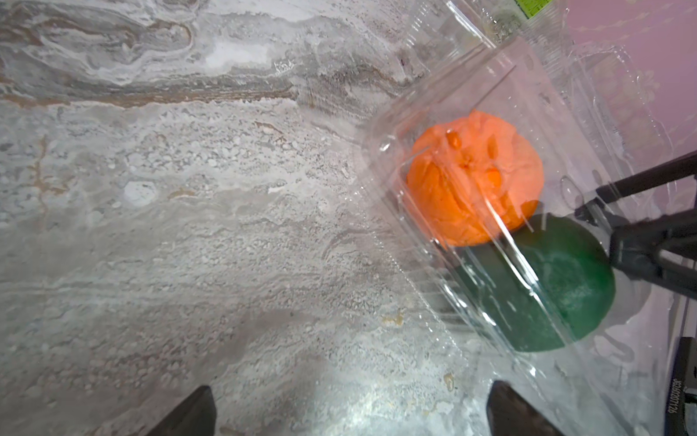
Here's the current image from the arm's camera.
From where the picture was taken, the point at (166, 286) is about 112 millimeters away.
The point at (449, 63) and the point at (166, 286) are 253 millimeters apart.
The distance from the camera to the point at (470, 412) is 162 millimeters.
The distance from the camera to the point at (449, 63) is 251 millimeters.
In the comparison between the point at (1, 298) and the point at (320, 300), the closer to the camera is the point at (1, 298).
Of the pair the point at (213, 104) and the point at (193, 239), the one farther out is the point at (213, 104).
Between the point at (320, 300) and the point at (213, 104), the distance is 99 millimeters.
